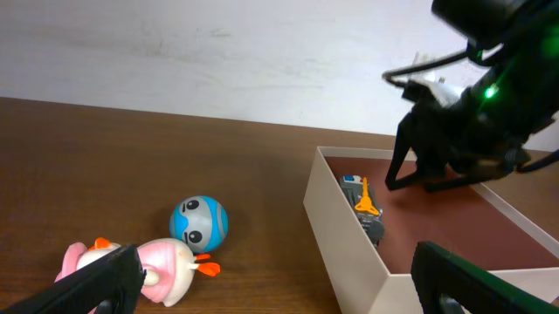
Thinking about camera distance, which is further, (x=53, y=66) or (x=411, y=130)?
(x=53, y=66)

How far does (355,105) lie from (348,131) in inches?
2.54

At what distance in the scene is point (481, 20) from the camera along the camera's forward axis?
212mm

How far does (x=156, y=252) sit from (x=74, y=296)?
0.182 m

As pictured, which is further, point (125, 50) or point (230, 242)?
point (125, 50)

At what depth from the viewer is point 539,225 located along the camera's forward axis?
448mm

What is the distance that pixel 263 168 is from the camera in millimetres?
467

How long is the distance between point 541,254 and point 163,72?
620mm

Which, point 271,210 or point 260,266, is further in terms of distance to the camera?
point 271,210

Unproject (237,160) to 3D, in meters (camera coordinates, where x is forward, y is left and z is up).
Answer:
(0.479, 0.073, -0.004)

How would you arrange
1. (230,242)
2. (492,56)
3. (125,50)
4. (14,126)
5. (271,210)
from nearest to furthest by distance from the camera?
(492,56) → (230,242) → (271,210) → (14,126) → (125,50)

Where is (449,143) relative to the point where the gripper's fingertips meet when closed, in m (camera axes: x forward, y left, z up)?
(0.147, -0.146, 0.046)

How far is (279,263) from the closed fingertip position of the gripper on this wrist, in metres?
0.227

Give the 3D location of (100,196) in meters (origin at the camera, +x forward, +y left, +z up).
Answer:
(0.354, 0.227, -0.049)

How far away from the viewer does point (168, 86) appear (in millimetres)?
572

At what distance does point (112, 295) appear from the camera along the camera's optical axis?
7.9cm

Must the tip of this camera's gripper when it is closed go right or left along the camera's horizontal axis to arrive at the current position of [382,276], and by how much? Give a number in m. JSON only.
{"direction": "right", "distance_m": 0.078}

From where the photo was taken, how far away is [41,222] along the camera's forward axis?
0.998ft

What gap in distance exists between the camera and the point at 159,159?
44.5cm

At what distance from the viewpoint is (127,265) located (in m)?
0.086

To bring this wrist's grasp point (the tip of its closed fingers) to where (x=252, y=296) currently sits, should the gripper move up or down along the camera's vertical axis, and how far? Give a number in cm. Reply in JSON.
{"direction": "down", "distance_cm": 9.9}

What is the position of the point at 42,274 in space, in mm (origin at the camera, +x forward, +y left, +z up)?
(256, 217, -107)

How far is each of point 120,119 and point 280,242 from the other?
406mm

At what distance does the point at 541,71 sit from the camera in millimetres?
197

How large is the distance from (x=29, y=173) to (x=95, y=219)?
13.9 centimetres

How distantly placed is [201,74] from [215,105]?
7.0 centimetres

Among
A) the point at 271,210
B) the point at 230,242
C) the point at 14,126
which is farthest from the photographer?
the point at 14,126
